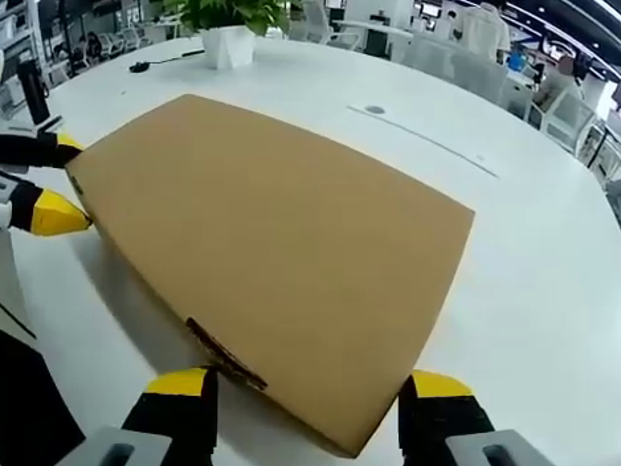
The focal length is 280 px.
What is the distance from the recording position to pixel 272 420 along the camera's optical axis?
0.150 m

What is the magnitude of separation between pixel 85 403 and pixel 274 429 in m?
0.149

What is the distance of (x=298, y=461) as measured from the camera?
0.435 feet

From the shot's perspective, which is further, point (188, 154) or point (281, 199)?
point (188, 154)

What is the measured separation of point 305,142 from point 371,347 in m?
0.141

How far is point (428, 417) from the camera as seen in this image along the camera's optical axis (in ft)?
0.221

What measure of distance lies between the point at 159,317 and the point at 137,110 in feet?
1.617

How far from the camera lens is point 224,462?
126 mm

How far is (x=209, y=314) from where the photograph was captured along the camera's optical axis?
10.5cm

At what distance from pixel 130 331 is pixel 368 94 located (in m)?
0.607

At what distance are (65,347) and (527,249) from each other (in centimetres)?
51.0

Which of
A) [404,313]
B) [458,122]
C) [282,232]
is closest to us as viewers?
[404,313]

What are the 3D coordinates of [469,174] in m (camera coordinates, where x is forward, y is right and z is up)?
(0.376, 0.245, 0.093)

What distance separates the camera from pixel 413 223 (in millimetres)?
144

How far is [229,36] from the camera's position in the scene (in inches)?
22.71

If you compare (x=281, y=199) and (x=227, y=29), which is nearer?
(x=281, y=199)

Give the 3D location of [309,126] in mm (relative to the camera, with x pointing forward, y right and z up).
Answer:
(416, -1, 167)

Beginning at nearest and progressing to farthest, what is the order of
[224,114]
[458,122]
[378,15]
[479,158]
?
[224,114] → [479,158] → [458,122] → [378,15]

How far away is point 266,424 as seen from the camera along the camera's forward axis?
0.148 metres

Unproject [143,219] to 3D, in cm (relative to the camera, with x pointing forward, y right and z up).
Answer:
(13.5, -9.2, 0.9)

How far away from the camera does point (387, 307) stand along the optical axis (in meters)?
0.112

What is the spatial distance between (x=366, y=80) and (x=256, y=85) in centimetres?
29.1

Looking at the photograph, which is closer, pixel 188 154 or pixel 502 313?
pixel 188 154
